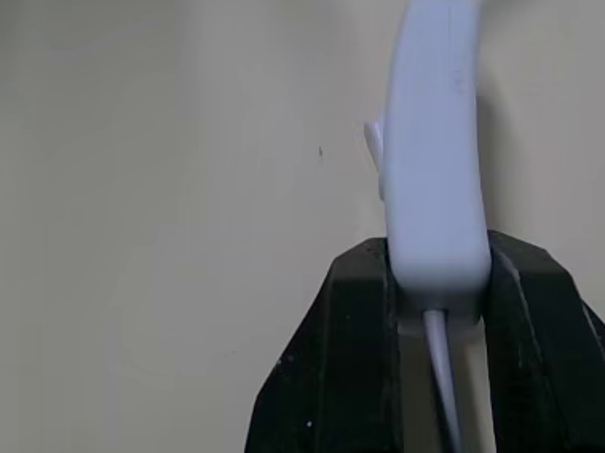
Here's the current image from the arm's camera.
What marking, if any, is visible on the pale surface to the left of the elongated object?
A tiny dark speck is visible on the otherwise plain surface.
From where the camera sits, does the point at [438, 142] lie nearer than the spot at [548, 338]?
No
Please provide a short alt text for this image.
Dark gripper holding an elongated white object
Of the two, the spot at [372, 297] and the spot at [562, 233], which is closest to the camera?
The spot at [372, 297]
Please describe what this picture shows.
Two dark gripper fingers are positioned around a smooth, elongated white object with a thin stem extending from its end, above a plain pale surface.
